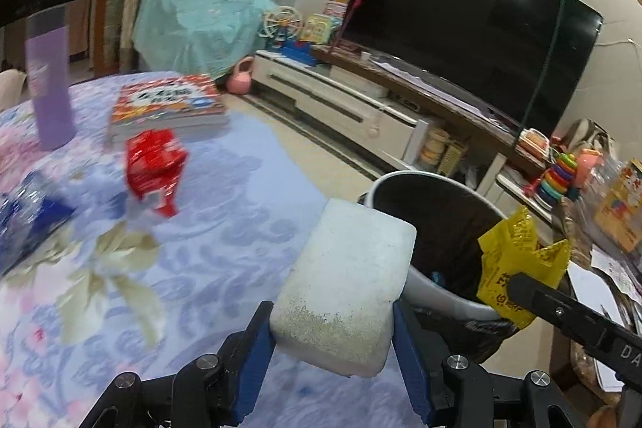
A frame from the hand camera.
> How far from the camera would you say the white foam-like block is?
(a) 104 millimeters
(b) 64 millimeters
a
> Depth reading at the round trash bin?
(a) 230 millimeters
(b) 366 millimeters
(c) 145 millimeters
b
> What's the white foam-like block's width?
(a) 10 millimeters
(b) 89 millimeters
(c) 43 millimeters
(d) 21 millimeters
c
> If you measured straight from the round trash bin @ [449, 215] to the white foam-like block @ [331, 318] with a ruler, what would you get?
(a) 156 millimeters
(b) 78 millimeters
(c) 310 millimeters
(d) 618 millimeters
c
